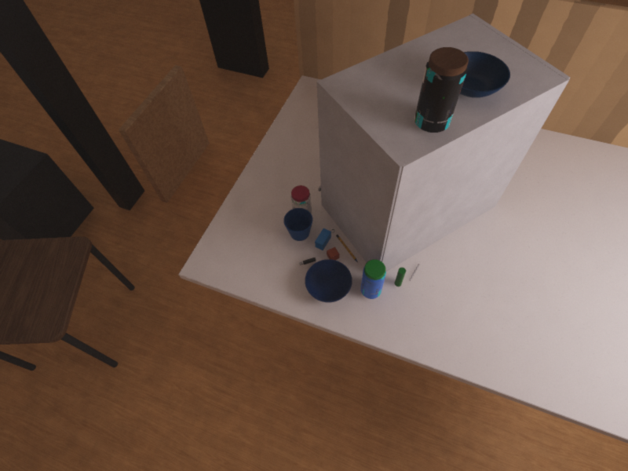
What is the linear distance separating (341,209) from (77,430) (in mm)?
1495

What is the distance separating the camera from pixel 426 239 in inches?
47.77

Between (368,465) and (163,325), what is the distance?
43.48 inches

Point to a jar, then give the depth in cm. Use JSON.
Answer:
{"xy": [440, 89], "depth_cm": 75.5}

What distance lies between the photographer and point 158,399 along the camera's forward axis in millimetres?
1767

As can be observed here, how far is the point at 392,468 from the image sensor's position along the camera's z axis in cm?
159.7

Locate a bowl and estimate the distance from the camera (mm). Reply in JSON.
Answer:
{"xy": [484, 74], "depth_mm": 929}

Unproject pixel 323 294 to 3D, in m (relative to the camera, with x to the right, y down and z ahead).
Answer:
(0.029, 0.175, 1.201)

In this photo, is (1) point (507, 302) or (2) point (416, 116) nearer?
(2) point (416, 116)

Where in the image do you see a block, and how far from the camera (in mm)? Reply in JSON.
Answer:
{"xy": [323, 239], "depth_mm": 1265}

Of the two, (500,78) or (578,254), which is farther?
(578,254)

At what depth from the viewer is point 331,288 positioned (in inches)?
47.66

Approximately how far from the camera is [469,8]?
1.276 meters

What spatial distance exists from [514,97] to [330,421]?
1.394 m

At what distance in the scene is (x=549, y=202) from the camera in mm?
1347

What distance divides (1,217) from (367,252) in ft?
5.538

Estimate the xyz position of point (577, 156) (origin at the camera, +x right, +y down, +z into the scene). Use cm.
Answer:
(93.8, -28.1, 144.5)

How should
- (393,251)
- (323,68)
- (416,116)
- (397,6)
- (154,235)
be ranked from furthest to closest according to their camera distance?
(154,235) → (323,68) → (397,6) → (393,251) → (416,116)

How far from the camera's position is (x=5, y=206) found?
71.91 inches

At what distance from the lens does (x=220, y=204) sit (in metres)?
2.308
